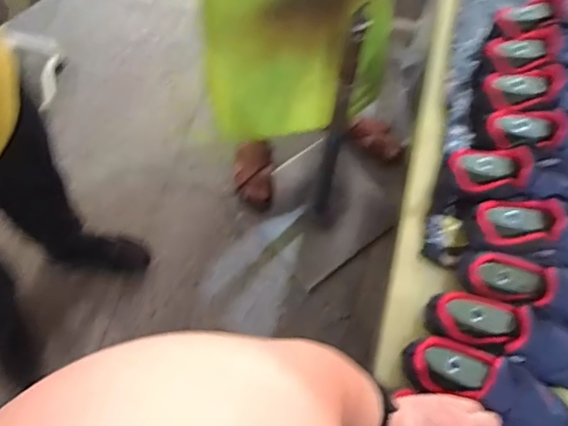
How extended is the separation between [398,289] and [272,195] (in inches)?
35.82

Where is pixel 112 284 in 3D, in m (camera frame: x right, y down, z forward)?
(-0.474, 0.195, 1.499)

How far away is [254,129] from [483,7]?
549 mm

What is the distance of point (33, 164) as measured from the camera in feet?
3.470

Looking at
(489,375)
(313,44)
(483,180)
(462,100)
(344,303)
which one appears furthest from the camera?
(344,303)

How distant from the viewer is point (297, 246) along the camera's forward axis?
58.50 inches

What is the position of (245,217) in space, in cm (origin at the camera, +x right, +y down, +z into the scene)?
(-11.1, 1.2, 155.9)

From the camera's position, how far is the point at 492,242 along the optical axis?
674 mm

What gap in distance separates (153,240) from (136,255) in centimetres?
11.7

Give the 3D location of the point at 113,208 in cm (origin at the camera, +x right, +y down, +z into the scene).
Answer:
(-49.8, -1.5, 157.5)

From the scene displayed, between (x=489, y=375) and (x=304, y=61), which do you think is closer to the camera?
(x=489, y=375)

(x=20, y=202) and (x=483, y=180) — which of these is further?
(x=20, y=202)

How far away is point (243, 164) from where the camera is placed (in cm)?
158.3

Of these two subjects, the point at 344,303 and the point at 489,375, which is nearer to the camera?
the point at 489,375

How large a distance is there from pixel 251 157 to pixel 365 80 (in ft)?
1.660

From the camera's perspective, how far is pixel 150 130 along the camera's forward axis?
1.635 meters

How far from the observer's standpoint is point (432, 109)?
848 mm

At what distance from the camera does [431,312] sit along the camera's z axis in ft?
2.213

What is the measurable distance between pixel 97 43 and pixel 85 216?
63.5 centimetres

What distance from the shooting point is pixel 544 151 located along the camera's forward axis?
0.725 m

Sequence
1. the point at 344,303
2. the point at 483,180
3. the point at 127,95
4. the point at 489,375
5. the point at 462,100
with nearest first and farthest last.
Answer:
the point at 489,375 < the point at 483,180 < the point at 462,100 < the point at 344,303 < the point at 127,95

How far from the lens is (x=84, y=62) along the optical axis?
1733 millimetres

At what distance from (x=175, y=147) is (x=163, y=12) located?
0.581m
